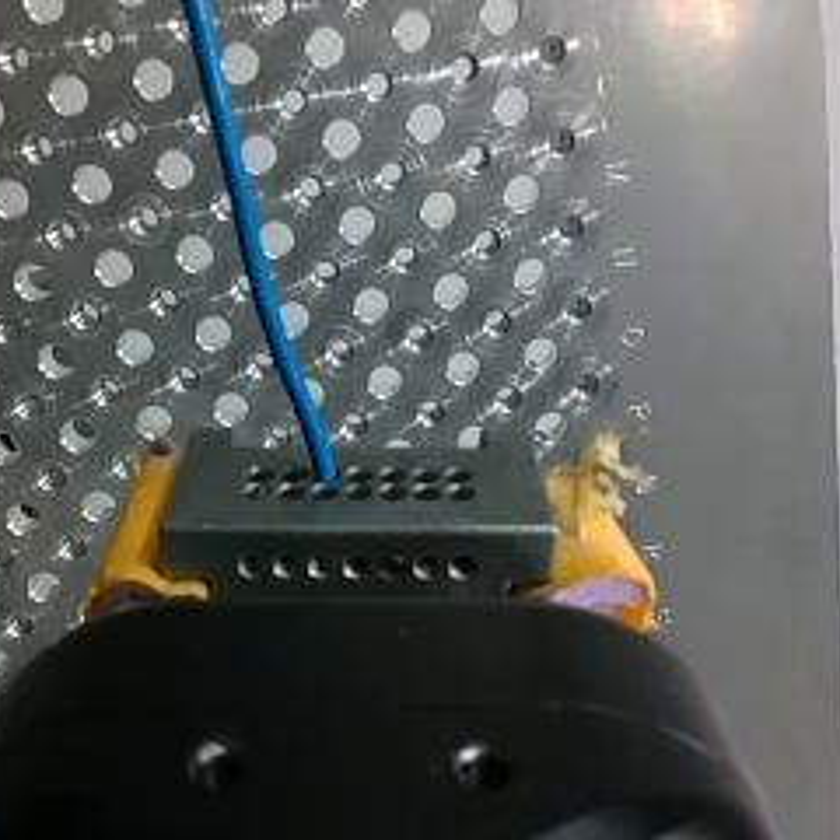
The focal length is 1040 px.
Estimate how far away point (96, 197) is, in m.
0.251
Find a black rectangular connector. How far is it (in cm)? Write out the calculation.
Location: (351, 516)
Edge pixels: (166, 516), (547, 516)
Span in pixels = 547 - 166 = 381 px
Real span: about 4.1 cm
Distance from the camera = focal length * real span / span in pixels = 1040 * 4.1 / 381 = 11.2 cm
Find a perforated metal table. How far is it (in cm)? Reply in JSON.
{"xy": [736, 264], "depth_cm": 25.8}
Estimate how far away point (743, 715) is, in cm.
30.0
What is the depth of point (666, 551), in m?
0.283
